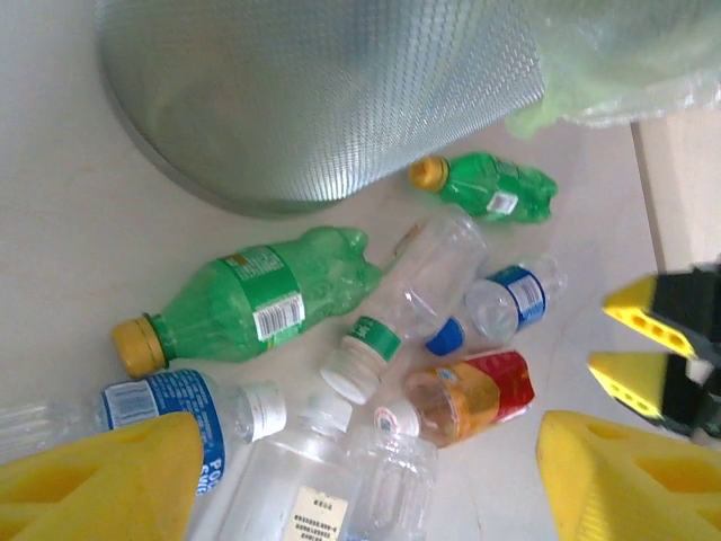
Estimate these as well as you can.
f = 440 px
**Question:** Horizontally in the frame, is the hand to the right or left of the blue label located at <526, 292>?
**Answer:** left

**Question:** Can you tell me whether the green bottle located at <254, 298> is within 30 cm of the gripper's fingertips in a straight line? (Y/N)
**Answer:** Y

**Question:** Versus the blue label located at <526, 292>, is the green bottle located at <254, 298> closer or farther in camera depth?
**Answer:** closer

